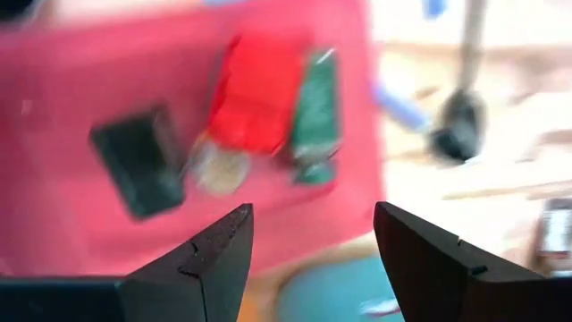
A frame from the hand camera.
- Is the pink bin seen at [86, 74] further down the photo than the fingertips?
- No.
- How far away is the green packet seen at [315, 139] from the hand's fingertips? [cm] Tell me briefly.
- 12.1 centimetres in a straight line.
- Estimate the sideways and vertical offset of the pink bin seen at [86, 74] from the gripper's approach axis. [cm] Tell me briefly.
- It's 15.5 centimetres to the left and 4.5 centimetres up.
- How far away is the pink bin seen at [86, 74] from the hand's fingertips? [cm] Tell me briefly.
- 20.0 centimetres in a straight line.
